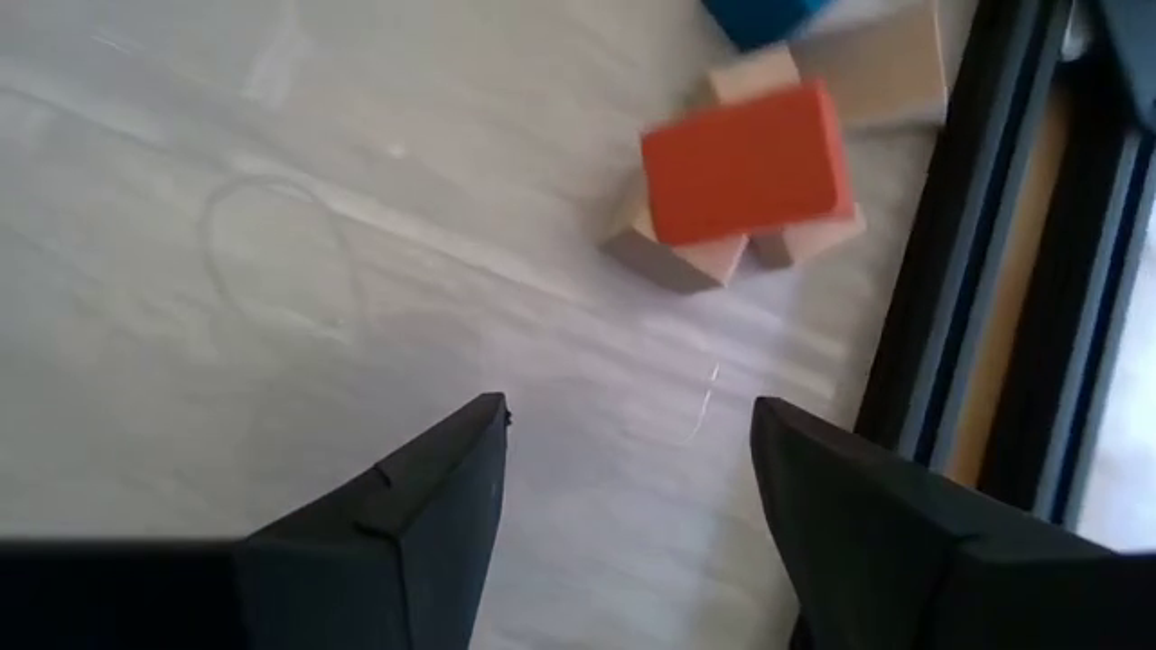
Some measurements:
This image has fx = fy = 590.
How wide must the gripper open to fit around the orange cube @ (745,163)? I need it in centimetres. No need to be exact. Don't use digits.
Answer:
Three centimetres.
How long would the orange cube @ (745,163) be if I held it up to a ruler? I need it in centimetres. No need to be exact. Don't use digits.
Answer:
Five centimetres.
From where this photo was taken, how far away is the orange cube @ (745,163)? I need it in centimetres. No need to be exact. Don't use digits.
Answer:
Fourteen centimetres.
